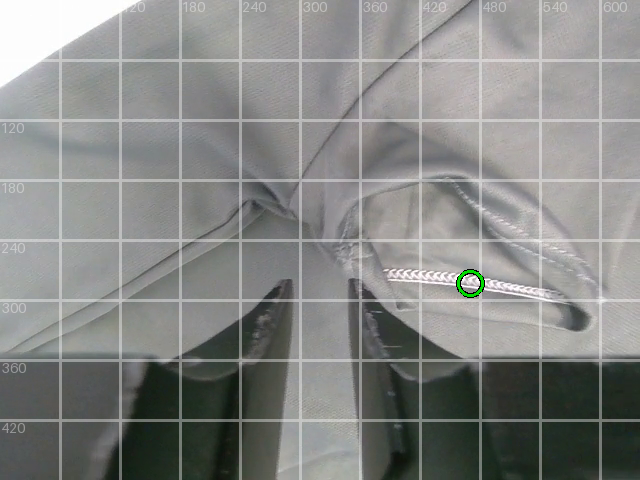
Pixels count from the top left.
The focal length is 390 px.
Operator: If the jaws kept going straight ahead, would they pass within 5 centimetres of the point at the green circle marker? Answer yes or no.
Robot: no
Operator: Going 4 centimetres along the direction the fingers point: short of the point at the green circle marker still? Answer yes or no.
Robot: no
